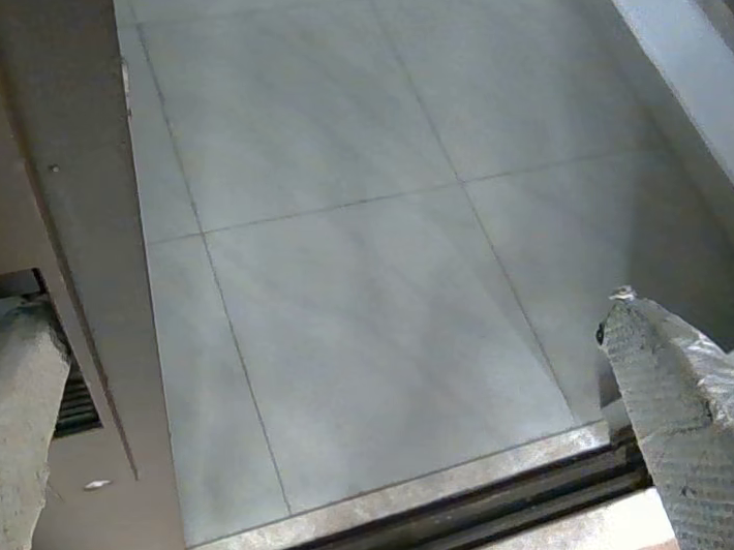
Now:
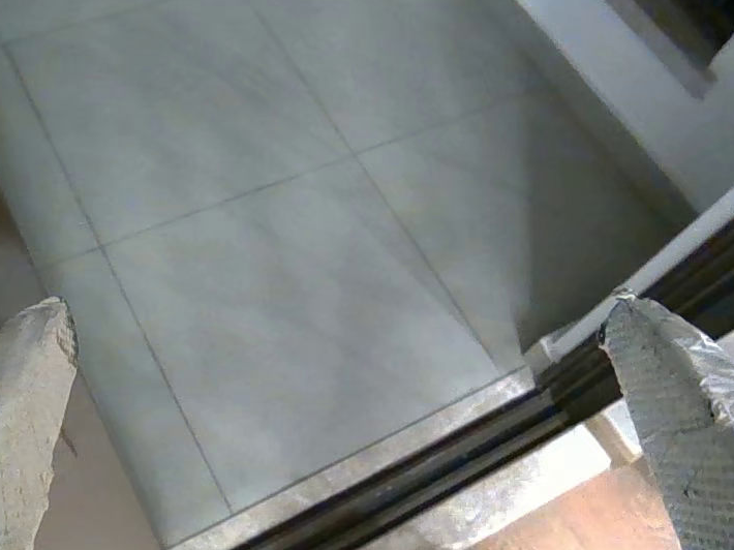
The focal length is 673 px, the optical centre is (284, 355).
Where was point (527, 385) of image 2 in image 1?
[602, 439]
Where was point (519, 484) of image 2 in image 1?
[581, 537]
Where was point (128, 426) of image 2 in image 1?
[202, 412]
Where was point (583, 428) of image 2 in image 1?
[654, 492]
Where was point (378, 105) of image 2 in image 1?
[491, 138]
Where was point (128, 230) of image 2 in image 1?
[230, 222]
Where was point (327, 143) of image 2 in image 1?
[435, 167]
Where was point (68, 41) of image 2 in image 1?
[199, 33]
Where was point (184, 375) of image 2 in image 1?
[263, 372]
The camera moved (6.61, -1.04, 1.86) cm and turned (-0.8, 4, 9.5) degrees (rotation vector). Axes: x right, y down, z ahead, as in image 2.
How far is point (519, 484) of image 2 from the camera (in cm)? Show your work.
Same point in image 1: (581, 537)
Lens distortion: small
Corrected for the turn = (581, 537) rotated by (0.8, -4, -9.5) degrees = (550, 476)
Parallax in x = 550 - 519 = 31 px
Pixels from centre = 550 - 284 = 266 px
Depth = (focal length * move right - pixels from centre * move ahead) / parallax = (673 * 6.61 - 266 * 1.86) / 31 = (4448.53 - 494.76) / 31 = 3953.77 / 31 = 127.5 cm
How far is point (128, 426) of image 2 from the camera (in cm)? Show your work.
Same point in image 1: (202, 412)
Lens distortion: small
Corrected for the turn = (202, 412) rotated by (0.8, -4, -9.5) degrees = (164, 420)
Parallax in x = 164 - 128 = 36 px
Pixels from centre = 164 - 284 = -120 px
Depth = (focal length * move right - pixels from centre * move ahead) / parallax = (673 * 6.61 - (-120) * 1.86) / 36 = (4448.53 - (-223.2)) / 36 = 4671.73 / 36 = 129.8 cm
